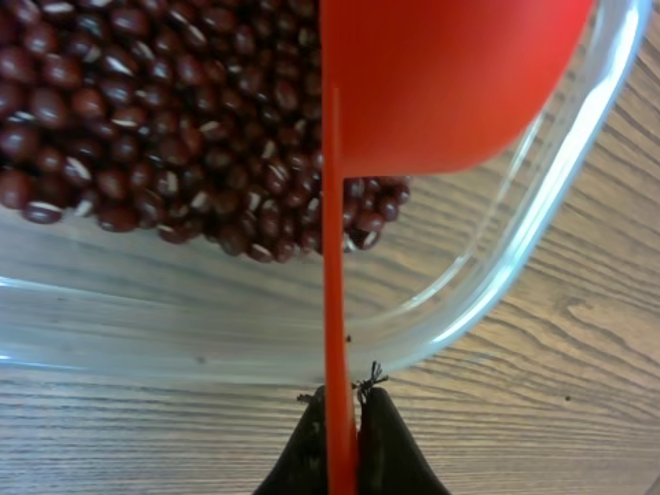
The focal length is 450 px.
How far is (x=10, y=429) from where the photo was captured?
0.516 feet

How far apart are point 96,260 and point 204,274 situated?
0.106 ft

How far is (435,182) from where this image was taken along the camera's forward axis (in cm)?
17.0

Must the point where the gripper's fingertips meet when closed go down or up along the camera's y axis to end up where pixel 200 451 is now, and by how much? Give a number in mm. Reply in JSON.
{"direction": "down", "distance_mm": 50}

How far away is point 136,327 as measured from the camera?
156mm

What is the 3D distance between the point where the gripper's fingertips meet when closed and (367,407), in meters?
0.01

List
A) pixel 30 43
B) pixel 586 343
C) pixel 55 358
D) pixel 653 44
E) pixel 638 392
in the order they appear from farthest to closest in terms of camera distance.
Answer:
pixel 638 392
pixel 586 343
pixel 653 44
pixel 55 358
pixel 30 43

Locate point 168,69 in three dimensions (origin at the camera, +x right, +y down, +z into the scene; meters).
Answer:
(-0.034, -0.038, 0.097)

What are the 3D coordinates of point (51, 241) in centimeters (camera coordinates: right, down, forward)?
(-8.1, -0.2, 13.6)

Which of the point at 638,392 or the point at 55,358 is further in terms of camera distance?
the point at 638,392

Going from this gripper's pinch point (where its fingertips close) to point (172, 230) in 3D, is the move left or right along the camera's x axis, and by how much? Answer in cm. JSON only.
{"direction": "left", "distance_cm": 4.2}

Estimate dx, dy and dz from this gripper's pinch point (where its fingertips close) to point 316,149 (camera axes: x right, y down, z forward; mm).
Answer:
(-10, -59, 18)

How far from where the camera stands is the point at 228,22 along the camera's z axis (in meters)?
0.10

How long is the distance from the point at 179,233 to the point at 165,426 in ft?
0.35

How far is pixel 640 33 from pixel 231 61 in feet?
0.56

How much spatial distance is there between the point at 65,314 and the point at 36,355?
0.02 meters

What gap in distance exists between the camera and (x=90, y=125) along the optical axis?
9.5cm

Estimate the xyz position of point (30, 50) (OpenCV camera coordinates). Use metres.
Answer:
(-0.058, -0.038, 0.090)

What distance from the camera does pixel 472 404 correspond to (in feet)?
0.78

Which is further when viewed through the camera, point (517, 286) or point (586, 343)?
point (586, 343)

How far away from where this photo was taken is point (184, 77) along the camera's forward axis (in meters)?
0.10

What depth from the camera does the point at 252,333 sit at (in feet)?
0.57

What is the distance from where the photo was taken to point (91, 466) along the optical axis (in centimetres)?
17.4

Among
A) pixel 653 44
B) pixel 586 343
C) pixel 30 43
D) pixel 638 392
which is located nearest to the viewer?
pixel 30 43

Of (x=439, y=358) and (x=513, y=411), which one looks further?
(x=513, y=411)

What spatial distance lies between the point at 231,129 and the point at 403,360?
139 mm
